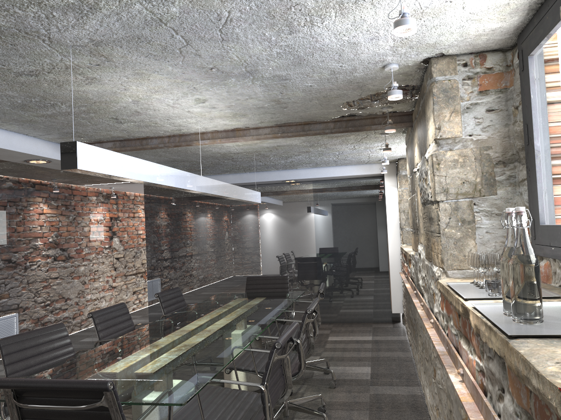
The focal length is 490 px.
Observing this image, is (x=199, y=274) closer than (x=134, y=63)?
No

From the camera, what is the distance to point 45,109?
9.73ft

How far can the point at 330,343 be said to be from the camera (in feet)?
18.4

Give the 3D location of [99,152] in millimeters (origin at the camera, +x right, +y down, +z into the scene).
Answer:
(-784, -251, 2109)

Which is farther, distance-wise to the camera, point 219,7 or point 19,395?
point 19,395

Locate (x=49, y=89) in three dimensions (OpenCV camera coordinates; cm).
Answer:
(-123, -64, 258)

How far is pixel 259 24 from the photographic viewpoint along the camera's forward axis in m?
1.90

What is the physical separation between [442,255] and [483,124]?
0.66 metres

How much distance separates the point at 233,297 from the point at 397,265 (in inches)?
98.5

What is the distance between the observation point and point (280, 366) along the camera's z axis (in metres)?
2.63

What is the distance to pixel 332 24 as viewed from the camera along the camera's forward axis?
6.33 feet

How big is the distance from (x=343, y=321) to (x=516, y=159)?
4825 millimetres

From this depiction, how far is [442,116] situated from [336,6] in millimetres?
850

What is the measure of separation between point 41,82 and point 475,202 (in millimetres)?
2240

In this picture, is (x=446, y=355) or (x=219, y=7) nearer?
(x=219, y=7)

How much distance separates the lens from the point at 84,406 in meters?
1.74

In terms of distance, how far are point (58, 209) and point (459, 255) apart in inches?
178

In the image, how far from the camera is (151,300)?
7346mm

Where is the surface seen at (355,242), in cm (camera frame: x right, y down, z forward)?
(104, 45, 676)

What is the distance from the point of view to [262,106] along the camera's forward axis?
10.4ft

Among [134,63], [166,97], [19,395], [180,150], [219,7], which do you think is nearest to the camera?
[219,7]

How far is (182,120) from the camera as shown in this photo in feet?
11.2

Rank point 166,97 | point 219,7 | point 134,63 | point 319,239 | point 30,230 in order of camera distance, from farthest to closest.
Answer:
point 319,239, point 30,230, point 166,97, point 134,63, point 219,7
